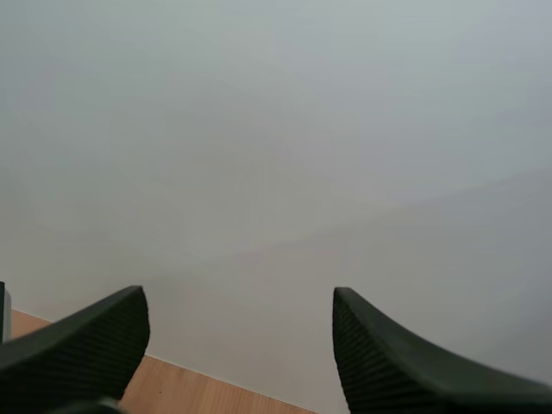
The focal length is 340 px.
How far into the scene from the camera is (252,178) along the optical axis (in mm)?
391

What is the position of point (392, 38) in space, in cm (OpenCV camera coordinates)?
(10.5, -15.7, 30.2)

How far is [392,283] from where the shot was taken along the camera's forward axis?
1.406ft

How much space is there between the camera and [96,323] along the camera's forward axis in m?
0.085

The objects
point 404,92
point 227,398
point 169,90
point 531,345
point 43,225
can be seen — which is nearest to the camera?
point 404,92

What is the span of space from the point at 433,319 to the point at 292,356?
21.5cm

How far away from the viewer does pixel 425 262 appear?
0.407 meters

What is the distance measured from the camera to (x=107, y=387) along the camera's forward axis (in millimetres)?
90

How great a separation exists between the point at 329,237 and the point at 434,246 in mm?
124

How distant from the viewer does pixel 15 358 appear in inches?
2.50

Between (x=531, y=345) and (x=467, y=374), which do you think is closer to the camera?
(x=467, y=374)

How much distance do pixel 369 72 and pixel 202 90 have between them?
17.1cm

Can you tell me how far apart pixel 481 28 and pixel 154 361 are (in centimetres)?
63.9

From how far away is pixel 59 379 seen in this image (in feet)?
0.236

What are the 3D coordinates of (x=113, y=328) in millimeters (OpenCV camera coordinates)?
(-46, 33, 93)

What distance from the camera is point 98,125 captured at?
0.394m

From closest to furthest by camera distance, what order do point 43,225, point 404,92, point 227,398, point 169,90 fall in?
point 404,92 → point 169,90 → point 43,225 → point 227,398

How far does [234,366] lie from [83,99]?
45.1 centimetres

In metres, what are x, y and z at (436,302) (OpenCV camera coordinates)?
(0.206, 0.119, 0.431)

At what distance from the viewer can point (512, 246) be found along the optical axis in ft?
1.249

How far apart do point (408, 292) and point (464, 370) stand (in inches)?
15.79

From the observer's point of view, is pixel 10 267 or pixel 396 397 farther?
pixel 10 267

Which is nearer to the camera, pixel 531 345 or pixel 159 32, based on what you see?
pixel 159 32
